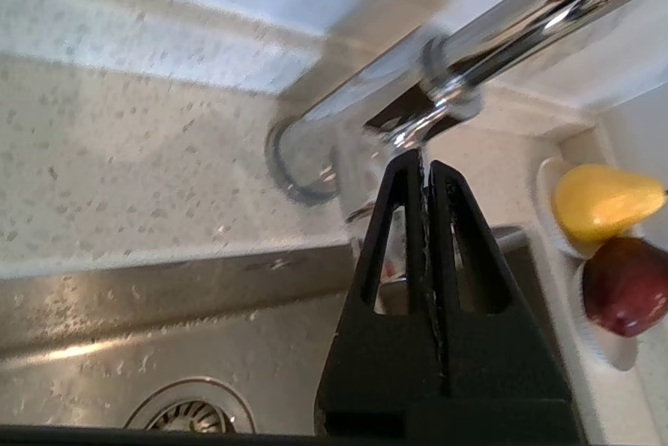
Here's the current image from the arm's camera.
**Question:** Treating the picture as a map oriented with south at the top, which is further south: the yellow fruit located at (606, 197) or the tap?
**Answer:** The tap.

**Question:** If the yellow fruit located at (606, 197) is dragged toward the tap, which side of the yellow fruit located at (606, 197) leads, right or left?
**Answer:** Left.

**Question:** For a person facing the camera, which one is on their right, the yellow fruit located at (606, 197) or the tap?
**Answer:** The tap.

